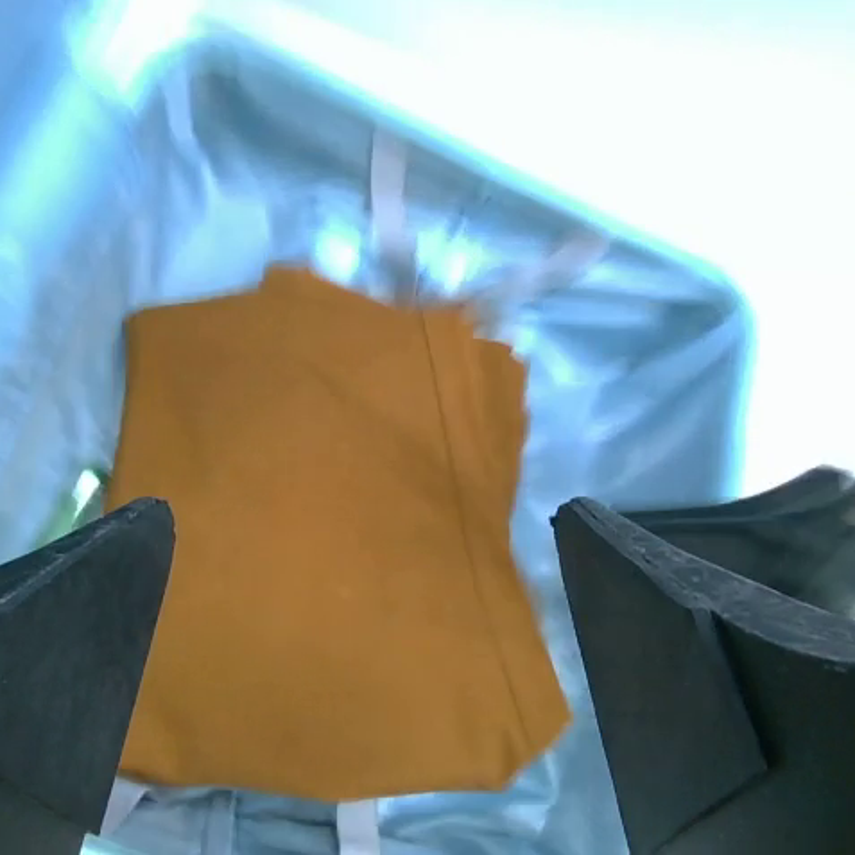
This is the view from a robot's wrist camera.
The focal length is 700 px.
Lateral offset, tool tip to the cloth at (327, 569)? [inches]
Should be 1.2 in to the left.
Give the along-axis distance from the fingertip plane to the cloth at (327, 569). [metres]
I'd say 0.108 m.
